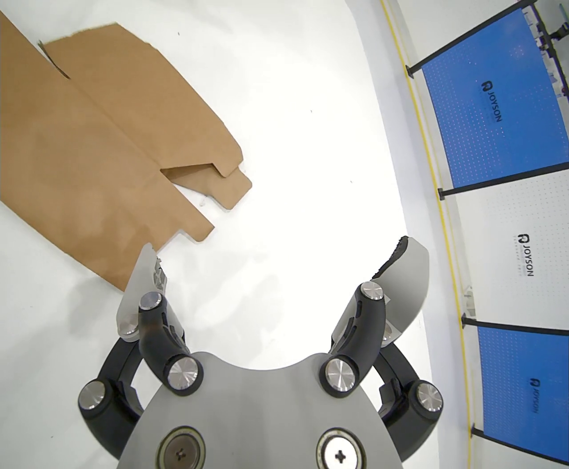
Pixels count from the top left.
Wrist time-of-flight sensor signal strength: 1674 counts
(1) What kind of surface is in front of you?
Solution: A plain white surface.
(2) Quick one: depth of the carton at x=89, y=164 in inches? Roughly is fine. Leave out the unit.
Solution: 6
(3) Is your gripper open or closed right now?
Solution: It is open.
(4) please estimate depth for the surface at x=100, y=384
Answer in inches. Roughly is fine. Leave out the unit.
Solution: 3
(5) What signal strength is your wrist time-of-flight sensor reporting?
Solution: My wrist time-of-flight sensor is reporting a signal strength of 1674 counts.
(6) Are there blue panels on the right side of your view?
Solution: Yes, there are blue panels on the right.
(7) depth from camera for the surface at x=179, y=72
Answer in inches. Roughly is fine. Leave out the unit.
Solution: 8
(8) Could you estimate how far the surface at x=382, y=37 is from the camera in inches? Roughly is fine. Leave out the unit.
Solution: 84
